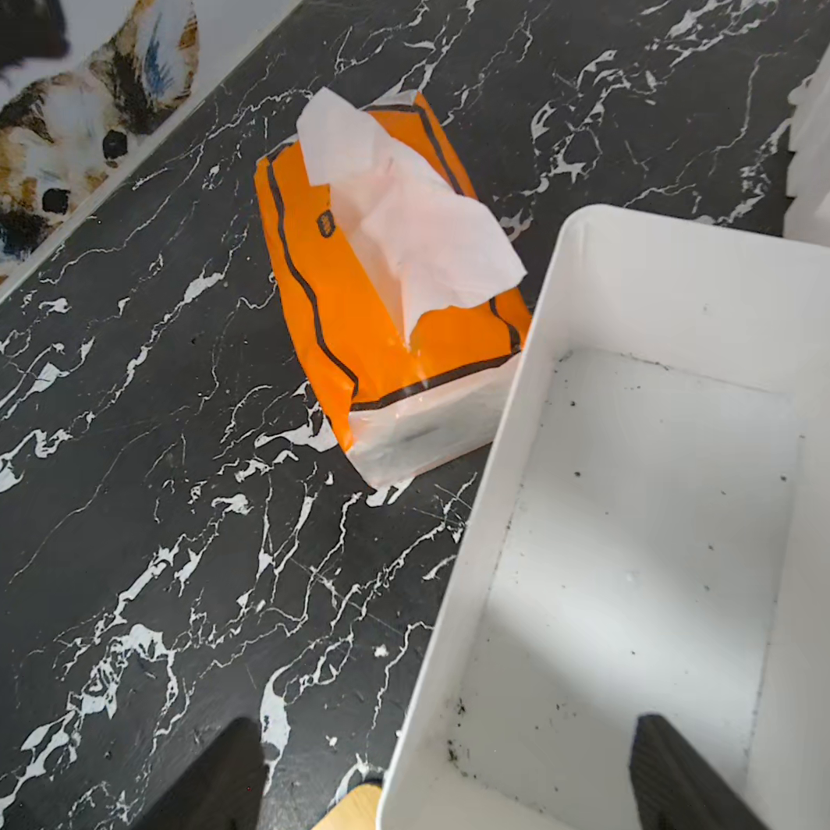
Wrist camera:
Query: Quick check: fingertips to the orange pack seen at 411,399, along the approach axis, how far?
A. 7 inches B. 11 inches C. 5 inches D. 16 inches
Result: C
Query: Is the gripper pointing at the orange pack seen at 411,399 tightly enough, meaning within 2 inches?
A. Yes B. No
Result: A
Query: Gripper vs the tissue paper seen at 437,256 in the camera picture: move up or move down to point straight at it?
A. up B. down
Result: A
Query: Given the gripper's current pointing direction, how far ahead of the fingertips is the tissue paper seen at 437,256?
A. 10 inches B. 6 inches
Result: B
